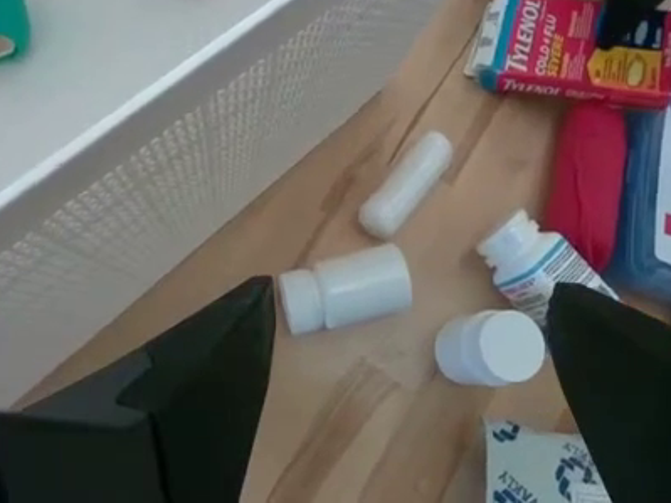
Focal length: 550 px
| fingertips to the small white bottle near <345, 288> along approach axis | 19.8 cm |
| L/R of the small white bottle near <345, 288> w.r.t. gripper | left |
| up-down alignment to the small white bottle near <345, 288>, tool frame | 10.4 cm down |
